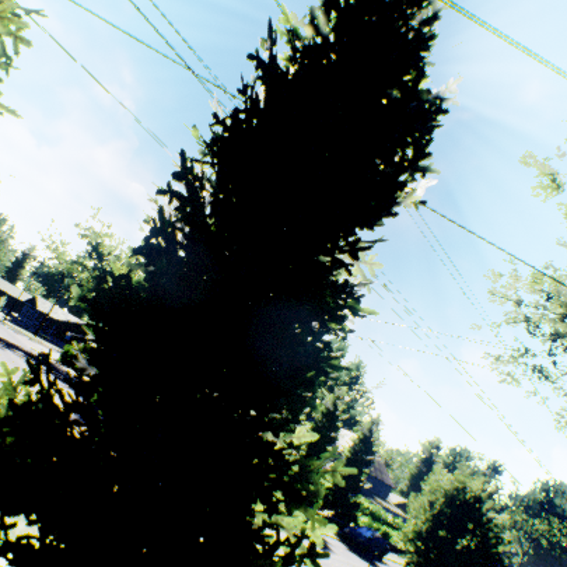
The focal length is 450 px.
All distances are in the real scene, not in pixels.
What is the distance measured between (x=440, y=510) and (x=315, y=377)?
43.0 ft

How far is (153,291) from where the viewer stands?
5.66 meters

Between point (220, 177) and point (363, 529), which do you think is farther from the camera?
point (363, 529)

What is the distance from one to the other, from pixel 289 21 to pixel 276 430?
685 centimetres

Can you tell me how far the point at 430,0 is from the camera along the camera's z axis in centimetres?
828

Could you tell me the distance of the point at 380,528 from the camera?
44.3m

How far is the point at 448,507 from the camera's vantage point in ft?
52.8

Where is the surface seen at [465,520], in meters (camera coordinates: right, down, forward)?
(6.29, 8.40, 16.33)

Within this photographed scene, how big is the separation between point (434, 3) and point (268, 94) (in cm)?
369

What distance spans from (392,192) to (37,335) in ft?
270

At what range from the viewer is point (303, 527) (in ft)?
20.1

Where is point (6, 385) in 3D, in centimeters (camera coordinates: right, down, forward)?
(-407, 151, 606)

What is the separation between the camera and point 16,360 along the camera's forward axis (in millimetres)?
32154

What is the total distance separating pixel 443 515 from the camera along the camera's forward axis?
52.8 feet

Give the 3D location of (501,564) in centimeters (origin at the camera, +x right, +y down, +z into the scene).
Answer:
(667, 879, 1445)

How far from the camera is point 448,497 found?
1637cm

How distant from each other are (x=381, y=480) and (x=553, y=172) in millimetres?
70355

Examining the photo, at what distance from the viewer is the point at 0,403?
5.85 meters

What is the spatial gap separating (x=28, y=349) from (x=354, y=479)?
119 feet
